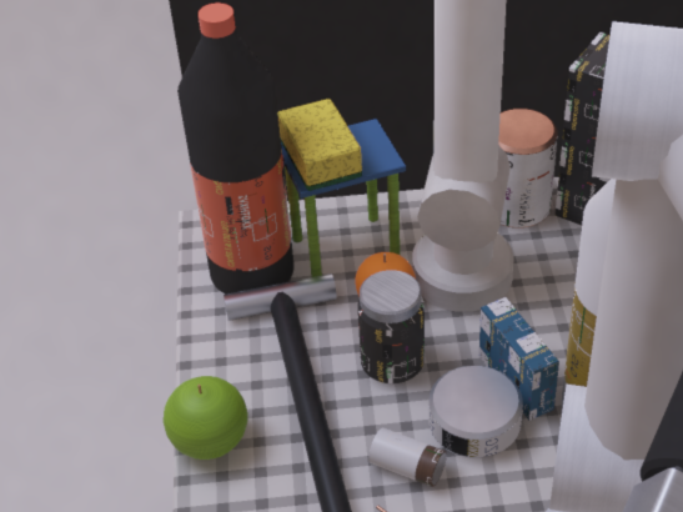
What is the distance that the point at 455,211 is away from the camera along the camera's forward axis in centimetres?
111.8

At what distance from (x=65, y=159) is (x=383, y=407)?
185.3 cm

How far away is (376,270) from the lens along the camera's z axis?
3.854 ft

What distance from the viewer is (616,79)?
0.677 meters

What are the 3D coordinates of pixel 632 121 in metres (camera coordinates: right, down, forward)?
(0.166, -0.077, 0.677)

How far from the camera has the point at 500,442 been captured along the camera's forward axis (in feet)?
3.479

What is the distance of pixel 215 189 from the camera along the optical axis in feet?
3.718

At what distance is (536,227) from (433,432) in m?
0.305

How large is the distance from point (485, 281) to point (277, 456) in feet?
0.885

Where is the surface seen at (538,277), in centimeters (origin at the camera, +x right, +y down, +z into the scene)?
(20.4, 2.3, 123.2)

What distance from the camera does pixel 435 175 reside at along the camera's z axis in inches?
44.53

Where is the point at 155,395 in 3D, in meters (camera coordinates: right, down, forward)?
(-0.349, 0.262, 2.284)

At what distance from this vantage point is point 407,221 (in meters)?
1.303

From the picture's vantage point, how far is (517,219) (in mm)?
1273

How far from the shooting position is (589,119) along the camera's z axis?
1.187 m

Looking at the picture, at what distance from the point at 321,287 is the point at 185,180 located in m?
1.578

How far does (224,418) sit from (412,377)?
0.192 m

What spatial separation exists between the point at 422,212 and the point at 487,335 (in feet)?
0.427
